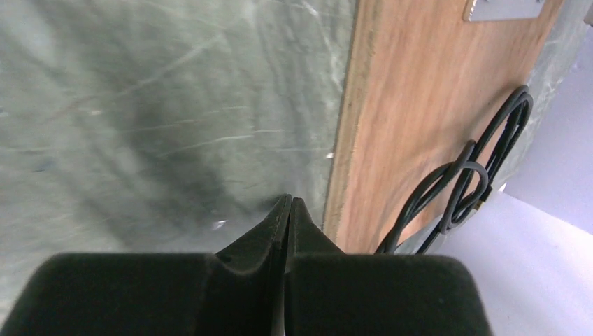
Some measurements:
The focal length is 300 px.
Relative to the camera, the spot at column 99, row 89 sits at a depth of 3.2 in.
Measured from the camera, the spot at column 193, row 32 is 3.5 in away.
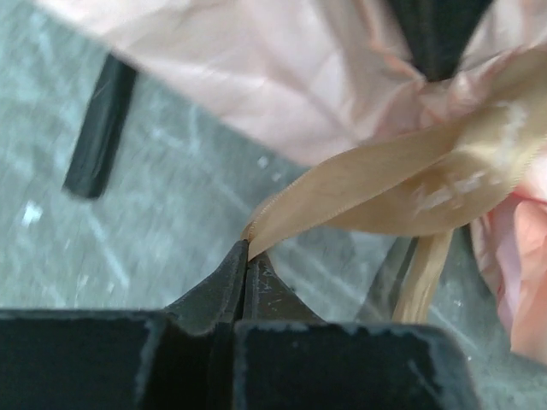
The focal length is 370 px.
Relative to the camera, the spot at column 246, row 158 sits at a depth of 7.4 in.
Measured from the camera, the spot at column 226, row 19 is 5.2 in away.
